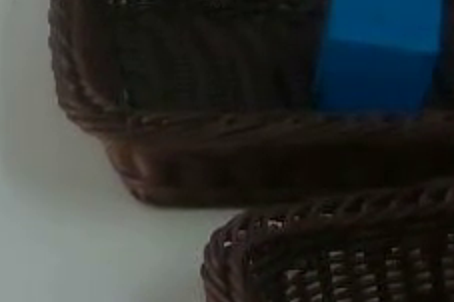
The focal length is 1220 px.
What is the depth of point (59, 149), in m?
0.608
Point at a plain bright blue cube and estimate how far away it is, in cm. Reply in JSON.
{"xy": [381, 43], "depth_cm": 55.1}
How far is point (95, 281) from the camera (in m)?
0.548
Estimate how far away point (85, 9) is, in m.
0.576
